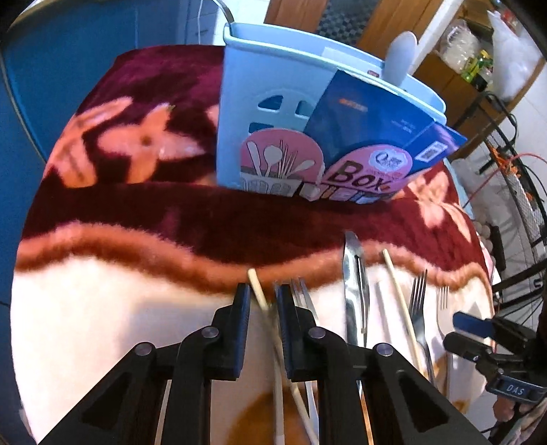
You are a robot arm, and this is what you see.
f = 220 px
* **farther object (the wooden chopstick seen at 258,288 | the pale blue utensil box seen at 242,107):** The wooden chopstick
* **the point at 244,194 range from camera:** 16.0 cm
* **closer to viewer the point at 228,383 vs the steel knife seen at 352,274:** The point at 228,383
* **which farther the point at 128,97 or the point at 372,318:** The point at 128,97
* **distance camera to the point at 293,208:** 16.4 cm
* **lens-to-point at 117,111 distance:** 16.6 cm
